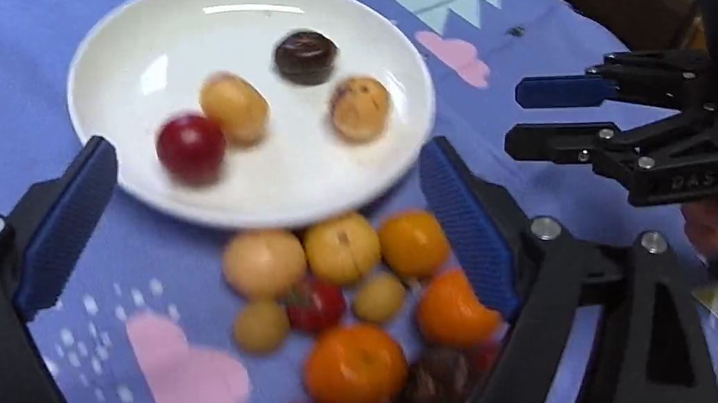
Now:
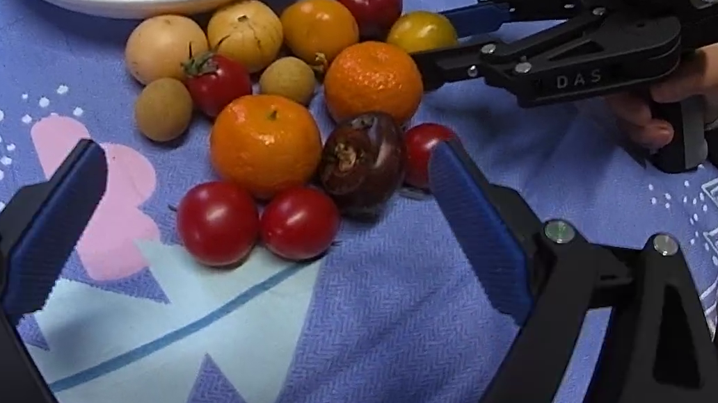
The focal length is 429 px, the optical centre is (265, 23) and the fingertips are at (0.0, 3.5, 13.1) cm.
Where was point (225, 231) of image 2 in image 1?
out of view
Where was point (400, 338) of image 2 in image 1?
out of view
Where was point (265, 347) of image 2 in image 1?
out of view
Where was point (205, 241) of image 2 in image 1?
out of view
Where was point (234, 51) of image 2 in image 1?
[331, 273]
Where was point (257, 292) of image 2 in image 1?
out of view
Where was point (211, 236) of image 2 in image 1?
out of view
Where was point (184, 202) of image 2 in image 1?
out of view
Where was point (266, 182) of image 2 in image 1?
out of view
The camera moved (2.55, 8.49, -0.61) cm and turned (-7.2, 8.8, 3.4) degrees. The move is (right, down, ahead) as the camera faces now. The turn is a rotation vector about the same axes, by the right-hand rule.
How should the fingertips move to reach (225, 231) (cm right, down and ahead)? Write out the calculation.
Same point in image 1: out of view, so can't triangulate
Estimated depth ≈ 13.7 cm
Right of the camera ≈ -1.4 cm
Down from the camera ≈ 7.3 cm
Offset = (right, down, depth) − fingertips = (-1.4, 7.3, 13.7) − (0.0, 3.5, 13.1) = (-1.4, 3.8, 0.6) cm
Would the fingertips close on that exact spot? no
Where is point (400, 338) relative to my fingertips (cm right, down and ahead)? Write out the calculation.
Same point in image 1: out of view, so can't triangulate
Estimated depth ≈ 12.0 cm
Right of the camera ≈ 4.9 cm
Down from the camera ≈ 11.6 cm
Offset = (right, down, depth) − fingertips = (4.9, 11.6, 12.0) − (0.0, 3.5, 13.1) = (4.9, 8.1, -1.1) cm
Would the fingertips close on that exact spot? no
